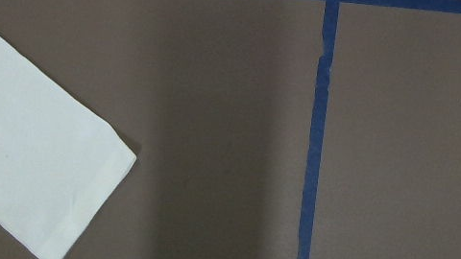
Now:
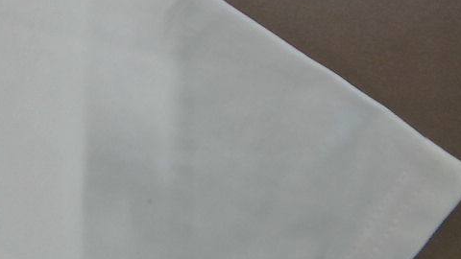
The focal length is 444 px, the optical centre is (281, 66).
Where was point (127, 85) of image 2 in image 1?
[0, 102]
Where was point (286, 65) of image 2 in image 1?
[71, 99]
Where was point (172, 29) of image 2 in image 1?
[21, 78]
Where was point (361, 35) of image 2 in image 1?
[105, 87]
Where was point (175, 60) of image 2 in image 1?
[22, 93]
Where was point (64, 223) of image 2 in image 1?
out of view
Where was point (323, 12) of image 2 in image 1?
[88, 76]
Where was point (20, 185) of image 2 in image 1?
out of view
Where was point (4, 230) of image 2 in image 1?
out of view
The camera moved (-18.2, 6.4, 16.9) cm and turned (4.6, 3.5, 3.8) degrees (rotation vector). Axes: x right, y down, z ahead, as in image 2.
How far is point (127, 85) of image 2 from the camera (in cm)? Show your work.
Same point in image 1: (0, 102)
Lens distortion: small
Without the rotation = (0, 102) rotated by (-4.6, -3.5, -3.8) degrees = (-39, 161)
Parallax in x = -39 − 127 = -166 px
Pixels from centre = -39 − 281 = -320 px
Depth = (focal length × move right − pixels from centre × move ahead) / parallax = (444 × (-18.2) − (-320) × 16.9) / (-166) = (-8080.8 − (-5408)) / (-166) = -2672.8 / (-166) = 16.1 cm
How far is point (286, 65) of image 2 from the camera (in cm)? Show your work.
Same point in image 1: (71, 99)
Lens distortion: small
Without the rotation = (71, 99) rotated by (-4.6, -3.5, -3.8) degrees = (38, 152)
Parallax in x = 38 − 286 = -248 px
Pixels from centre = 38 − 281 = -243 px
Depth = (focal length × move right − pixels from centre × move ahead) / parallax = (444 × (-18.2) − (-243) × 16.9) / (-248) = (-8080.8 − (-4106.7)) / (-248) = -3974.1 / (-248) = 16.0 cm
